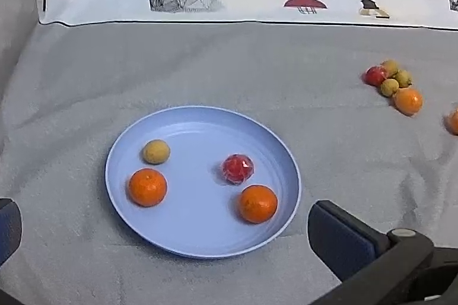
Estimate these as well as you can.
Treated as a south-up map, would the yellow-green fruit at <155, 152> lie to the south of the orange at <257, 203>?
Yes.
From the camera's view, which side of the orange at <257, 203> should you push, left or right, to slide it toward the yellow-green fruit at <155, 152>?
Right.
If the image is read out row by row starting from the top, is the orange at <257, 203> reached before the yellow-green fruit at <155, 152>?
No.
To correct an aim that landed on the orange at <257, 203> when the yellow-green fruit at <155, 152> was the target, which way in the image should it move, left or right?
Left.
